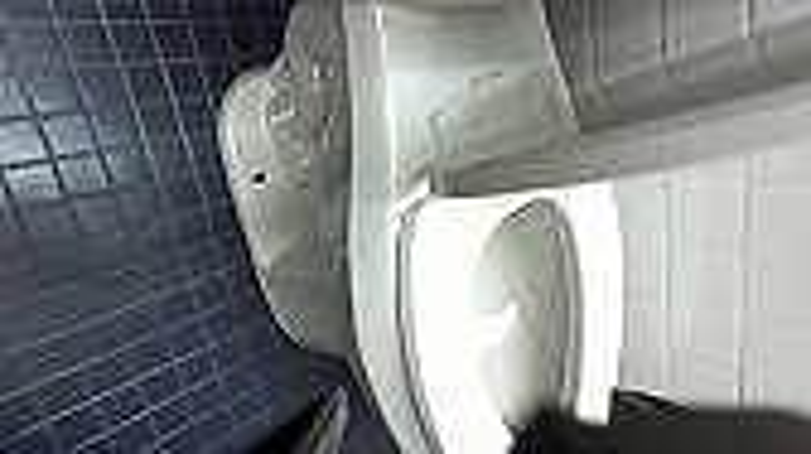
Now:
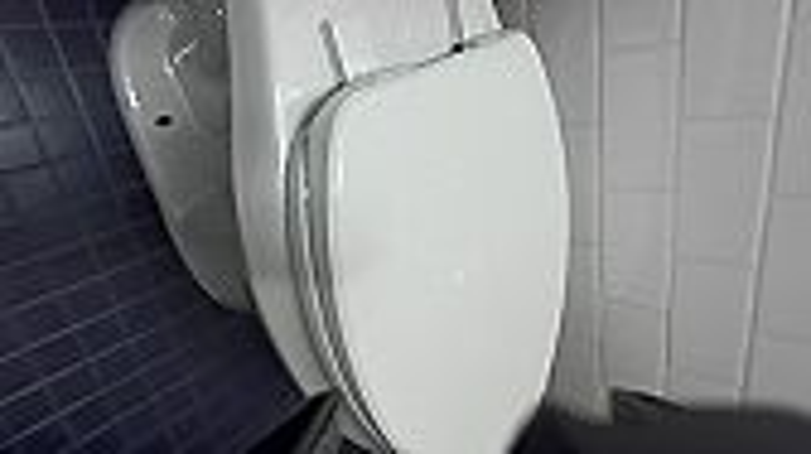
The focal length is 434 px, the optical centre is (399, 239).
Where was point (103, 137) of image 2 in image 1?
[207, 192]
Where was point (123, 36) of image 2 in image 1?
[230, 105]
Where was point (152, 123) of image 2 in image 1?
[249, 180]
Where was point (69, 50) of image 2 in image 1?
[186, 119]
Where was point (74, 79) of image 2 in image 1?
[188, 143]
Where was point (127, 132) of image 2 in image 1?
[226, 187]
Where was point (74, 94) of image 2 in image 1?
[187, 155]
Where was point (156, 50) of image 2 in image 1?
[255, 116]
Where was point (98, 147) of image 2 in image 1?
[203, 200]
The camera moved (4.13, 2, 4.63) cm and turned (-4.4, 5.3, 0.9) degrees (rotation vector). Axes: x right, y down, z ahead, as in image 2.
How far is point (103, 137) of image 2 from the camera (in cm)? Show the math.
Same point in image 1: (207, 192)
Lens distortion: small
With the camera's turn undone = (207, 192) rotated by (4.4, -5.3, -0.9) degrees = (153, 158)
Shift in x = 153 - 103 = 50 px
Pixels from centre = 153 - 399 = -246 px
Depth = (focal length * move right - pixels from centre * move ahead) / shift = (434 * 4.13 - (-246) * 4.63) / 50 = (1792.42 - (-1138.98)) / 50 = 2931.4 / 50 = 58.6 cm
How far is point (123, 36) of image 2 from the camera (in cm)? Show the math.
Same point in image 1: (230, 105)
Lens distortion: small
With the camera's turn undone = (230, 105) rotated by (4.4, -5.3, -0.9) degrees = (174, 64)
Shift in x = 174 - 123 = 51 px
Pixels from centre = 174 - 399 = -225 px
Depth = (focal length * move right - pixels from centre * move ahead) / shift = (434 * 4.13 - (-225) * 4.63) / 51 = (1792.42 - (-1041.75)) / 51 = 2834.17 / 51 = 55.6 cm
